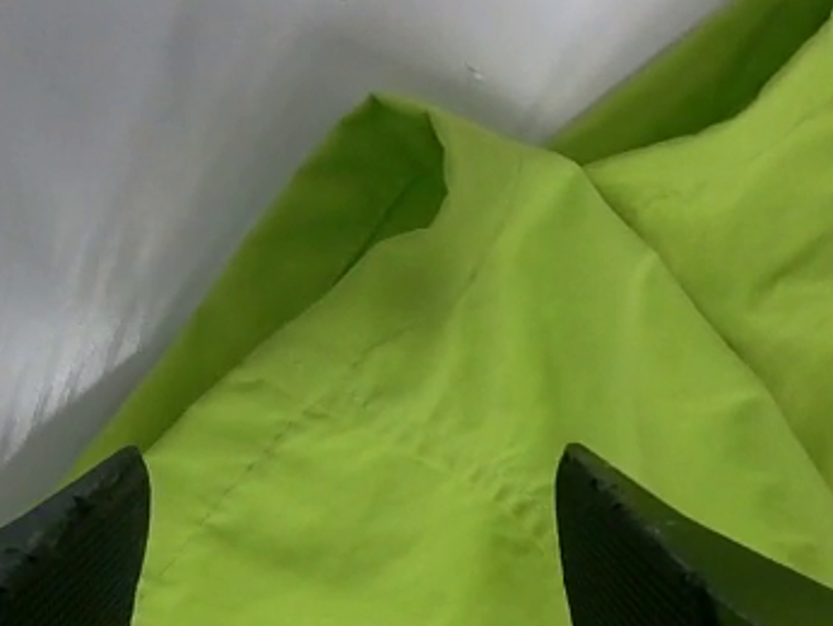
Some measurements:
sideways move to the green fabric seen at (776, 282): 10.0 centimeters right.
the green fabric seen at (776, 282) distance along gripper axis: 7.1 centimeters.
